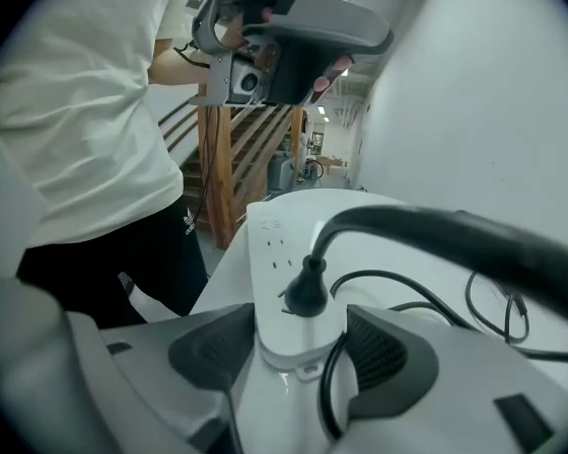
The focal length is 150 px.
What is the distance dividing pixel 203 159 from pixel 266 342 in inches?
46.39

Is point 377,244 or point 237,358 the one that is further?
point 377,244

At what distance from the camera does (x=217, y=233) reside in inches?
49.32

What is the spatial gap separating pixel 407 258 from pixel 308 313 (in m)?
0.185

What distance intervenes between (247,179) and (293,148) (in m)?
1.364

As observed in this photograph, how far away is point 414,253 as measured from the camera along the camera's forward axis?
18.6cm

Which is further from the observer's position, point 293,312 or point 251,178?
point 251,178

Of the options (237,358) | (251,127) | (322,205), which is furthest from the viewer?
(251,127)

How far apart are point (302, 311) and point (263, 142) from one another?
198.4 cm

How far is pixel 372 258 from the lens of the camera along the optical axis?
17.8cm

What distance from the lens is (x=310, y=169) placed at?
3156 millimetres

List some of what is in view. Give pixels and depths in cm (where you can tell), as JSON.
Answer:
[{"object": "white power strip", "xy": [284, 260], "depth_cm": 11.0}, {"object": "black plug", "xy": [307, 290]}]

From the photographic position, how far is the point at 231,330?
0.223ft

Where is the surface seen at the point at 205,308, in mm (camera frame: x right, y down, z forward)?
(-70, 71, 118)

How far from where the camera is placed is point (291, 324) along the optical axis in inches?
3.13

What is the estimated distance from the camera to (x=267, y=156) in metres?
1.857

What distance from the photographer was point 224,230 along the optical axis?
1.211 meters

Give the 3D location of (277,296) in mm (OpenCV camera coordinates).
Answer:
(-5, 45, 94)
